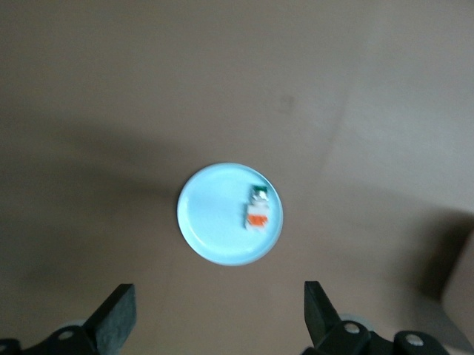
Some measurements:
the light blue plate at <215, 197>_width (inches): 7.4
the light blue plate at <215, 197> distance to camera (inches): 20.2
